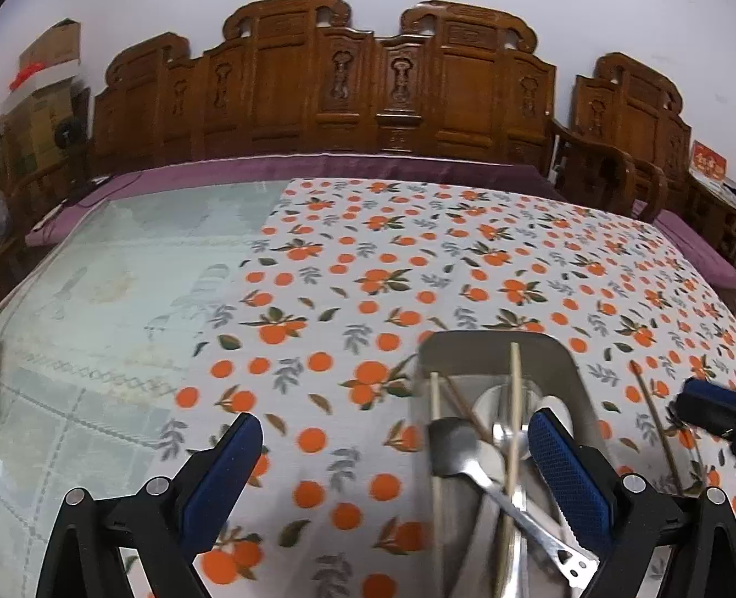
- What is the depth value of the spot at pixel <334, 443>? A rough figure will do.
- ~23 centimetres
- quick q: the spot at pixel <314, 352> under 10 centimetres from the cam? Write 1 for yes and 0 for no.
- 0
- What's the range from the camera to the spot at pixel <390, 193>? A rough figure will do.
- ~57 centimetres
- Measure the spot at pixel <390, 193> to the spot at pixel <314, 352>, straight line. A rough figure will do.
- ~37 centimetres
